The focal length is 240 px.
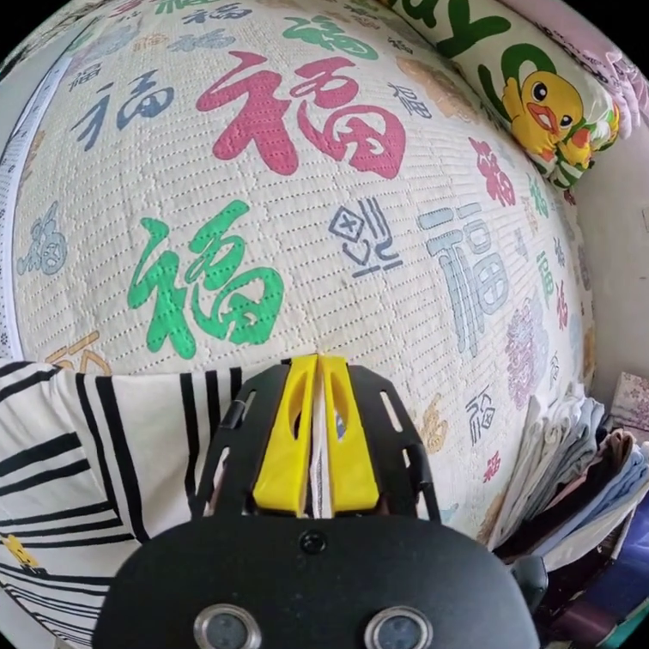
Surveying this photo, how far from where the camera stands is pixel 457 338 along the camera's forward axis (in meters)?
0.207

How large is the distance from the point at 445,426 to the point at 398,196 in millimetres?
213

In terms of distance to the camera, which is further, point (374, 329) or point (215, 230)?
point (374, 329)

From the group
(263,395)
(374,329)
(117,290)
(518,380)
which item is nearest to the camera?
(263,395)

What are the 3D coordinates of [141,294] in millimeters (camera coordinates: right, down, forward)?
(-109, -21, 120)

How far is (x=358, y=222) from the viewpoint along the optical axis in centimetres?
17.3

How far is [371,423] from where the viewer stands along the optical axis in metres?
0.081

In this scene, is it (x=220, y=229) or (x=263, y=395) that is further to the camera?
(x=220, y=229)

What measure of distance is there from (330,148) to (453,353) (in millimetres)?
205

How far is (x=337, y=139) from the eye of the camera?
0.170 meters

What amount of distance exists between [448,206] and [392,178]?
70mm

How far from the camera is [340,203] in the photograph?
16.8cm

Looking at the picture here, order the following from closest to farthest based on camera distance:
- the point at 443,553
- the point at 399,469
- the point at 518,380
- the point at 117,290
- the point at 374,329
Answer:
1. the point at 443,553
2. the point at 399,469
3. the point at 117,290
4. the point at 374,329
5. the point at 518,380

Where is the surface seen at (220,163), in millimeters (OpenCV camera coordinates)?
(-70, -113, 139)

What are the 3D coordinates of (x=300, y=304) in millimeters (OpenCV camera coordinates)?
(-15, -13, 155)

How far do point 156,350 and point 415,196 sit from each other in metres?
0.235

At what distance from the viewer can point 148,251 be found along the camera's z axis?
122 millimetres

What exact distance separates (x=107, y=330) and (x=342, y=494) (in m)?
0.156

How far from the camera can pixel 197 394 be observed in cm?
13.0

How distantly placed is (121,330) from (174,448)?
8.2 centimetres

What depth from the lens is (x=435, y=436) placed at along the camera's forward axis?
0.643 ft

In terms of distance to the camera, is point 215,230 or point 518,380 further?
point 518,380

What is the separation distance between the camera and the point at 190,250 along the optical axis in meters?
0.132
